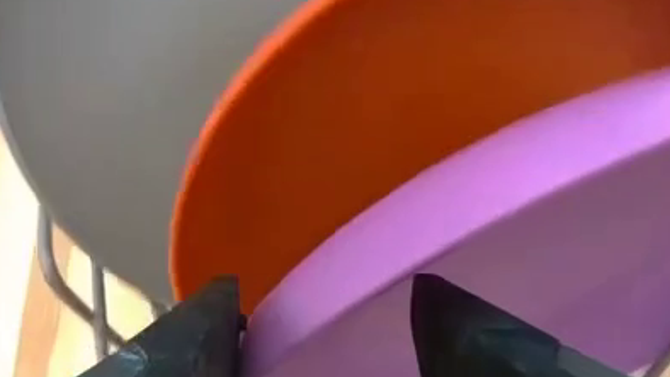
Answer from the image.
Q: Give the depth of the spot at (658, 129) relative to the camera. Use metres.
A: about 0.09 metres
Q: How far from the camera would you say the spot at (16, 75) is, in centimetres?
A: about 17 centimetres
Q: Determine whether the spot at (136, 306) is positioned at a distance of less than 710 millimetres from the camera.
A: yes
